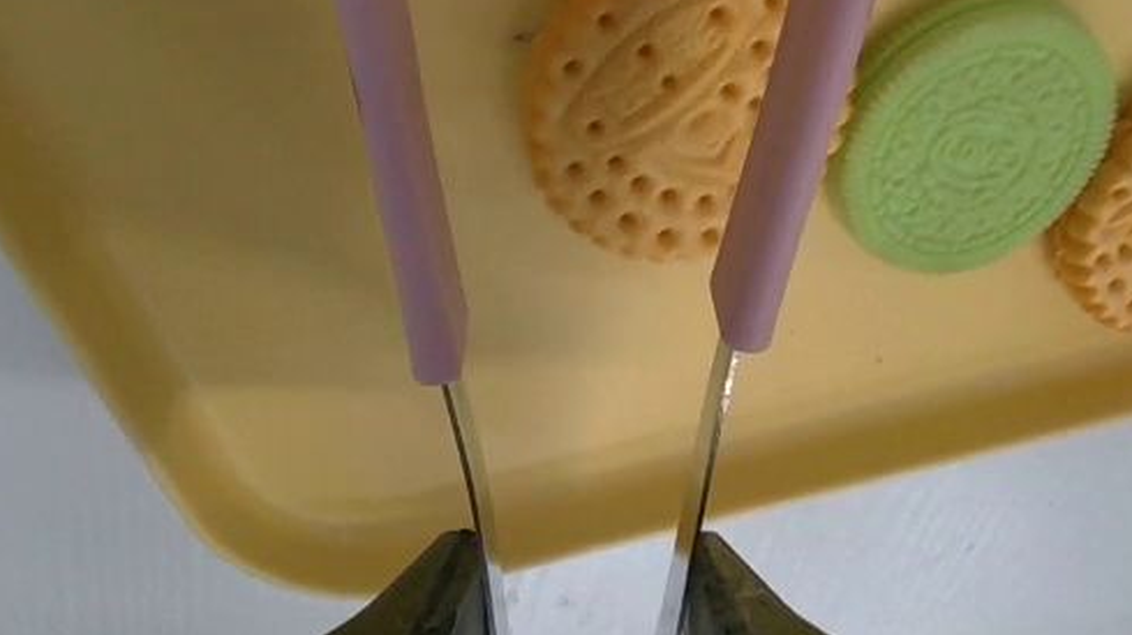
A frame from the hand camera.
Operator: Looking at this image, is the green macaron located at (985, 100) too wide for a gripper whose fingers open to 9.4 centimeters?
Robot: No.
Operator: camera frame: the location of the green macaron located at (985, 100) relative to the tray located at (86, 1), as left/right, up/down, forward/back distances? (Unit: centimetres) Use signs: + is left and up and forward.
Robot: (-12.6, -0.6, 2.3)
